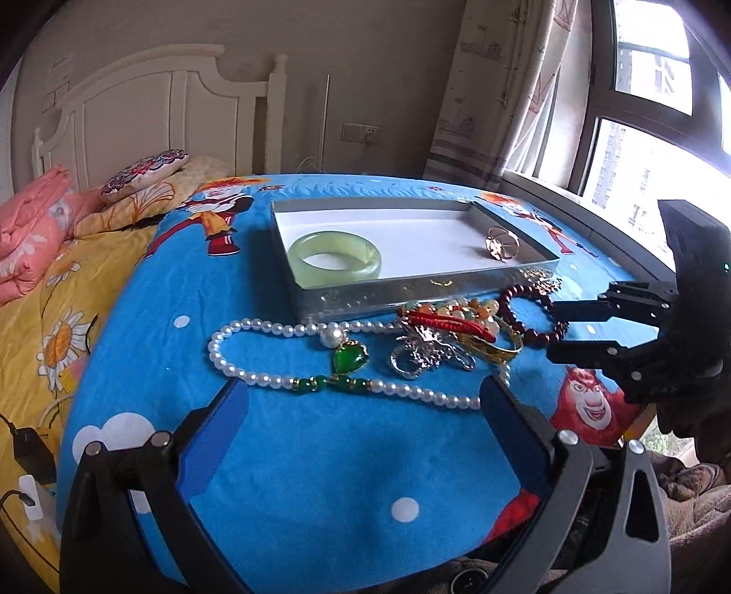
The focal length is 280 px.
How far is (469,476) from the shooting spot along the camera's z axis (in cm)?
11.3

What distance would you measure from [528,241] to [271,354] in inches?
12.58

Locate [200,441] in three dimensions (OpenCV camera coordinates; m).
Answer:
(-0.050, 0.043, 0.068)

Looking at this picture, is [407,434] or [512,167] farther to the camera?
[512,167]

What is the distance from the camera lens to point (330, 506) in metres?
0.098

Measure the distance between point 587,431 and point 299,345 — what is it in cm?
20.4

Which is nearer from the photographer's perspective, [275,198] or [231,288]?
[231,288]

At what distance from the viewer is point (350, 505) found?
0.099m

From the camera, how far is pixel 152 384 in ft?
0.417

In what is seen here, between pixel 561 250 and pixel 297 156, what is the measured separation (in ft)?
3.582

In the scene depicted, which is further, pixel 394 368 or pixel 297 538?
pixel 394 368

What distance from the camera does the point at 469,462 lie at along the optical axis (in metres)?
0.120

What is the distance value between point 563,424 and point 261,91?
4.269 ft

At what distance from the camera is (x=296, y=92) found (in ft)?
3.031

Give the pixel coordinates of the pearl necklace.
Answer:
(274, 379)

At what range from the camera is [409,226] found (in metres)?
0.339

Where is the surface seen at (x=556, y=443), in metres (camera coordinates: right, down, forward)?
(0.057, 0.042, 0.061)

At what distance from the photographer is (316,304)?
6.81 inches
